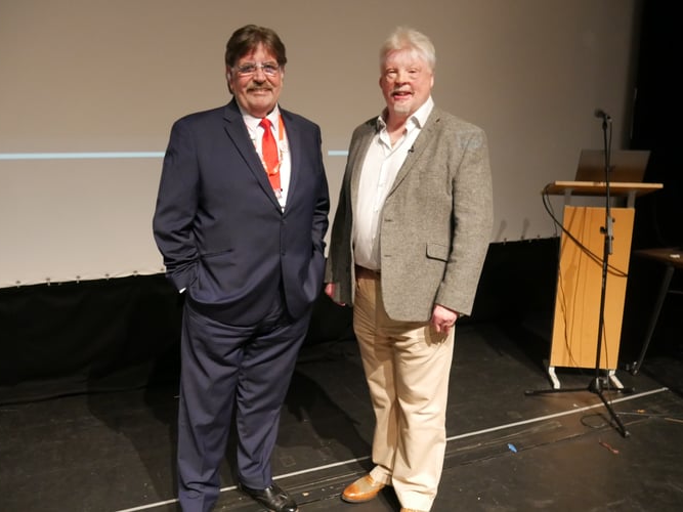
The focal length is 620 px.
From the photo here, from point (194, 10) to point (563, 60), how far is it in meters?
2.54

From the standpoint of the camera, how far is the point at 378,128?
2165mm

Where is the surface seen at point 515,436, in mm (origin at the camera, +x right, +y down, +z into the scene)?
(801, 832, 2867)

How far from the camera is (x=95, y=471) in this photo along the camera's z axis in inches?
101

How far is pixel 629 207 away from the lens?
10.6 ft

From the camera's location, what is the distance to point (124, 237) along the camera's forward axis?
10.6 feet

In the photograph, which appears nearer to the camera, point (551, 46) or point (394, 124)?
point (394, 124)

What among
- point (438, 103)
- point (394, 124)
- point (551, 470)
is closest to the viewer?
point (394, 124)

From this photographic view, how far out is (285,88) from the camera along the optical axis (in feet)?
11.3

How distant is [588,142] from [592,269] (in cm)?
151

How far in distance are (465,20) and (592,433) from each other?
2531mm

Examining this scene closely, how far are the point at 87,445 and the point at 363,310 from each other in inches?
57.6

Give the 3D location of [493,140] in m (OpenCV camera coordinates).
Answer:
(1.01, -0.77, 4.16)

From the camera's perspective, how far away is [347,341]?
3993 millimetres

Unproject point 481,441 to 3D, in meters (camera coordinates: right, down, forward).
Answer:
(0.63, 0.84, 2.82)

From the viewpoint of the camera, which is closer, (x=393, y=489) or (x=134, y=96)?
(x=393, y=489)

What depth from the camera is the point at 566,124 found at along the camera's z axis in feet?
14.4

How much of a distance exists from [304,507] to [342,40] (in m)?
2.48

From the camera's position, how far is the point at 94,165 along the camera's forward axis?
3110mm

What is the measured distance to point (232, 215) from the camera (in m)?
1.96

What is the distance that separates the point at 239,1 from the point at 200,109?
0.59 m

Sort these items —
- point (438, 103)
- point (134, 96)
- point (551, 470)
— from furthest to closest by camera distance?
point (438, 103)
point (134, 96)
point (551, 470)

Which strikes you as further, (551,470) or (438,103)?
(438,103)
